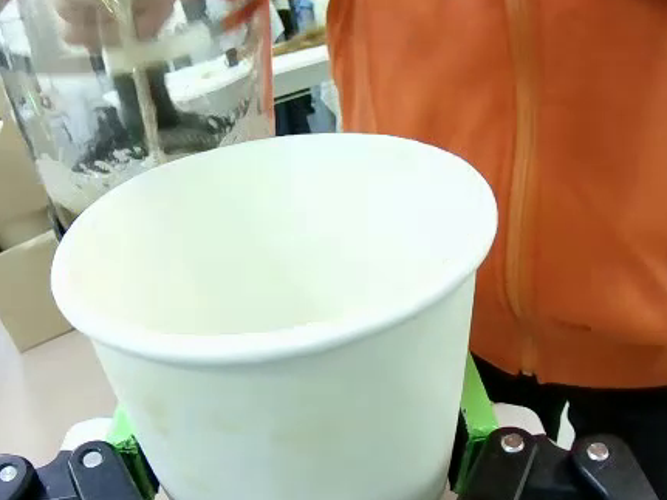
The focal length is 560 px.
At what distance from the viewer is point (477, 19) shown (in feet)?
0.903

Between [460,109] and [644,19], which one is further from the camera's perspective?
[460,109]

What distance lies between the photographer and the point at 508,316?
348 millimetres

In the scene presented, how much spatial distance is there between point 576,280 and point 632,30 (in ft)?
0.453

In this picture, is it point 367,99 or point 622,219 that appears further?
point 367,99

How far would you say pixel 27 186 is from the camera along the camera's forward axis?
480 mm

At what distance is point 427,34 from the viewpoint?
11.93 inches

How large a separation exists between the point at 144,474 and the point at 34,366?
0.371 m

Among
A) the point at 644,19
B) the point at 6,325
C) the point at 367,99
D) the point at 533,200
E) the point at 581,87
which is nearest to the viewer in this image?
the point at 644,19

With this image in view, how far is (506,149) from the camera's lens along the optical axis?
0.969ft

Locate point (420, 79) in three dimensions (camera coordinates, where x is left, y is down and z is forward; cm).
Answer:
(-5.2, -9.9, 32.0)

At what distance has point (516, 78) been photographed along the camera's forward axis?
275mm

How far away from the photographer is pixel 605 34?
0.238 metres

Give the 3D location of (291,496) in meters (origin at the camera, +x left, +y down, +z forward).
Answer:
(0.006, 0.042, 0.089)

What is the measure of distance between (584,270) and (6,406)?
1.336ft

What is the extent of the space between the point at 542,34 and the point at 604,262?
4.87 inches

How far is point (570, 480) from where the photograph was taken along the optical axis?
9.4 centimetres

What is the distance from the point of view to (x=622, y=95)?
0.247m

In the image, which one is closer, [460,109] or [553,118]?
[553,118]

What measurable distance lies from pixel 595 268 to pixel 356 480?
0.803ft

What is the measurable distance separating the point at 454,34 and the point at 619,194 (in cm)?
12.3

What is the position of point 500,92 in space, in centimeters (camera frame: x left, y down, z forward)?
(-9.0, -8.3, 28.5)

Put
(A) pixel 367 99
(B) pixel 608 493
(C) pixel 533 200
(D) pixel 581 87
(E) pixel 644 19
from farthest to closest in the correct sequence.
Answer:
(A) pixel 367 99 → (C) pixel 533 200 → (D) pixel 581 87 → (E) pixel 644 19 → (B) pixel 608 493
